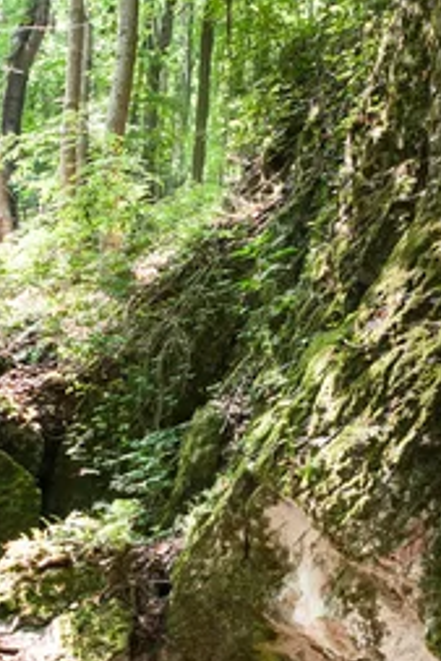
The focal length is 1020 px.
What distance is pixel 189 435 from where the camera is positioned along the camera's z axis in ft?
23.6

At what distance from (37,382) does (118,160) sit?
2164 millimetres

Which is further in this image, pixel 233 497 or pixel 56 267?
pixel 56 267

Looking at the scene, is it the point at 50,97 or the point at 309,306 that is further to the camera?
the point at 50,97

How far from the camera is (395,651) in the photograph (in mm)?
5131

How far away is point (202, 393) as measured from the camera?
312 inches

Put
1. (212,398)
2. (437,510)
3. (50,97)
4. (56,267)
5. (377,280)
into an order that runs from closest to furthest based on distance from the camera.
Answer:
(437,510) < (377,280) < (212,398) < (56,267) < (50,97)

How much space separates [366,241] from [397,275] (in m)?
0.62

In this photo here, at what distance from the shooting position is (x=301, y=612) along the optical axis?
5.63m

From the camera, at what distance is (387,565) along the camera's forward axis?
498 centimetres

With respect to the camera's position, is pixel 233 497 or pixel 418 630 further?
pixel 233 497

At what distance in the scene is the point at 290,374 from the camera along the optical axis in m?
6.35

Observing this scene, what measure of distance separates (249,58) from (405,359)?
502 centimetres

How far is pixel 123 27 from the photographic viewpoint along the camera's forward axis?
9605mm

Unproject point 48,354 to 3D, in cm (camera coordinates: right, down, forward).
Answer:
(-143, 21, 873)

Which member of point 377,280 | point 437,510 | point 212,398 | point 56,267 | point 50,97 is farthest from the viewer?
point 50,97

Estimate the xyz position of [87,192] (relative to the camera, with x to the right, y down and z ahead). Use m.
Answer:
(-1.16, -1.20, 9.31)

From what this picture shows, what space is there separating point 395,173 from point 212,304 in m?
2.38

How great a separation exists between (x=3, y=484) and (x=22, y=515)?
31cm

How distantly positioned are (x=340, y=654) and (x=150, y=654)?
59.8 inches

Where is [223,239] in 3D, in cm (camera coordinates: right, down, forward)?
(3, -75, 871)

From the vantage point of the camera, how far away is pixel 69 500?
7727mm

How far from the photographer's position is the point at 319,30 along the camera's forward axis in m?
8.64
